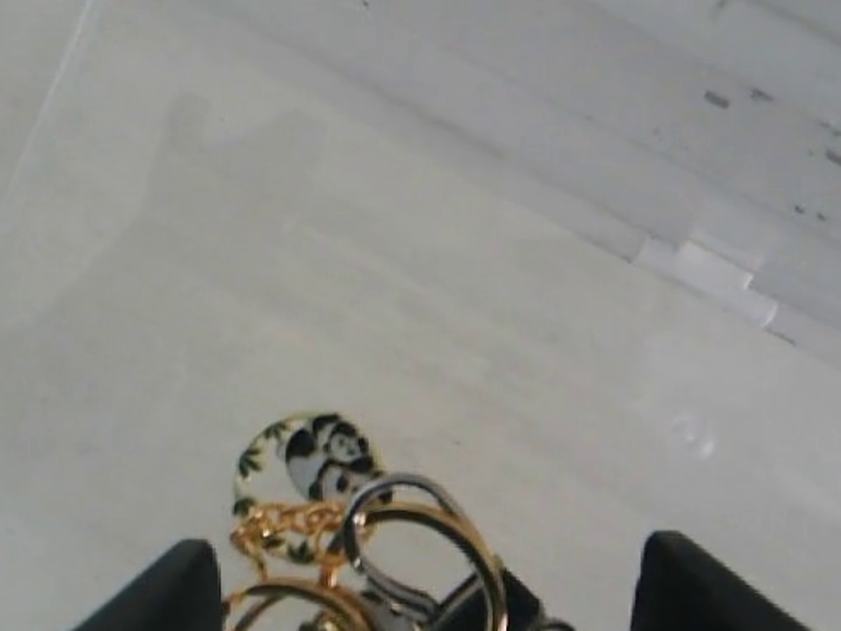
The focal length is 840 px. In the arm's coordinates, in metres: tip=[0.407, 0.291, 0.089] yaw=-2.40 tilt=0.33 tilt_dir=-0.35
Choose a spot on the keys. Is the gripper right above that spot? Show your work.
Keys: pixel (357, 570)
Where the gripper would land: (439, 578)
Error right in the image ≈ -0.013 m
Error up in the image ≈ 0.001 m
Image right, in the arm's axes = (cos(yaw), sin(yaw)) = (cos(-2.40), sin(-2.40)) = (-0.737, -0.675)
Image up, in the arm's axes = (-sin(yaw), cos(yaw)) = (0.675, -0.737)
Move = error right · image right + error up · image up = -0.013 · (-0.737, -0.675) + 0.001 · (0.675, -0.737) = (0.010, 0.008) m
Goal = tip + move = (0.407, 0.291) + (0.010, 0.008) = (0.417, 0.299) m
Distance to move = √(0.010² + 0.008²) = 0.013 m
Lined up (within 0.02 m)? 0.013 < 0.02, so yes
